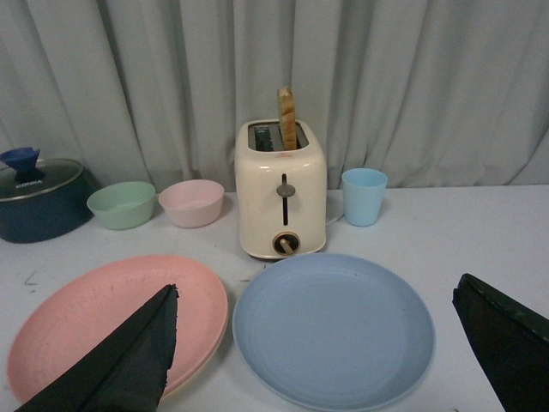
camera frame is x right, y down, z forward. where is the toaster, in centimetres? (0.8, -3.5, 45.5)
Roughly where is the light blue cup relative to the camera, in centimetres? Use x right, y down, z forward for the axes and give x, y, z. (16.3, -4.6, 61.9)
